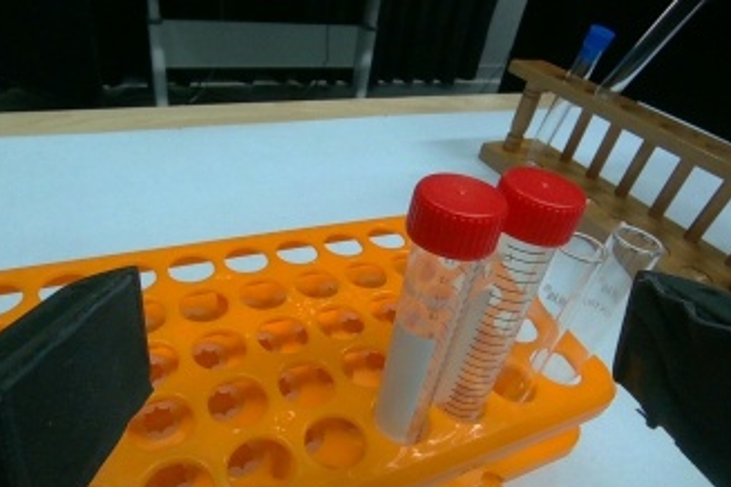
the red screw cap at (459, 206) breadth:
1.9 centimetres
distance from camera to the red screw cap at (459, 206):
9.9 centimetres
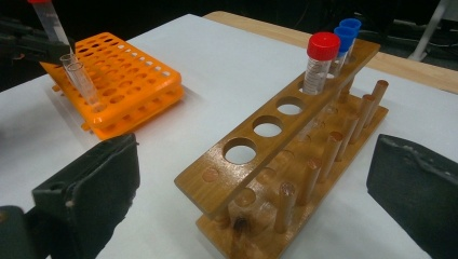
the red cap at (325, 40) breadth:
1.9 centimetres
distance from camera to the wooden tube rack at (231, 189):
13.9 centimetres
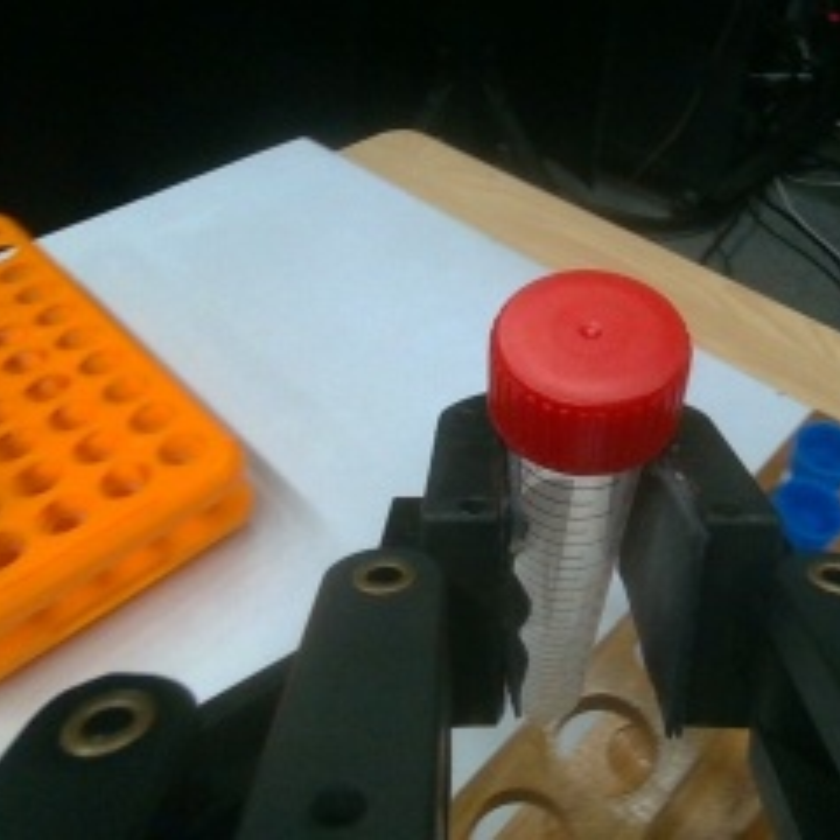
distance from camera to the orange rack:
27.3 centimetres
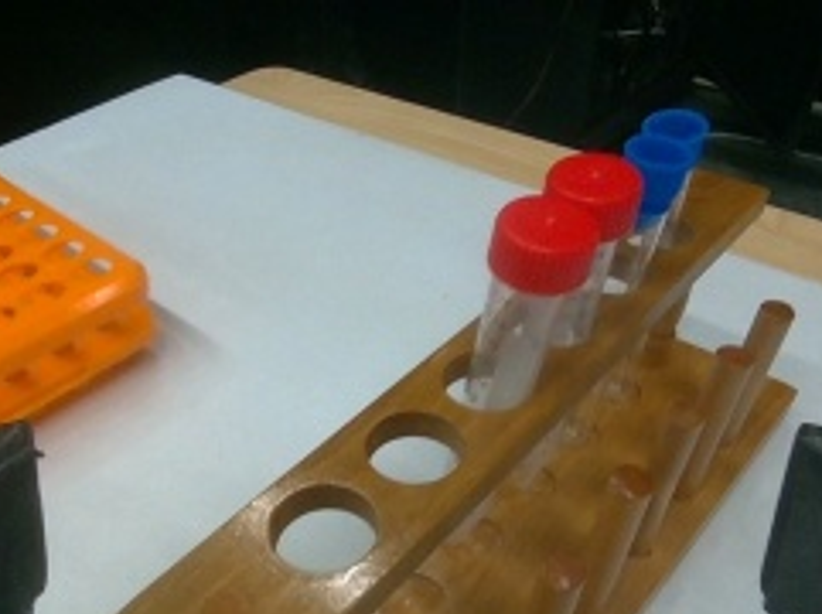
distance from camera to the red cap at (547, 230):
14.6 centimetres
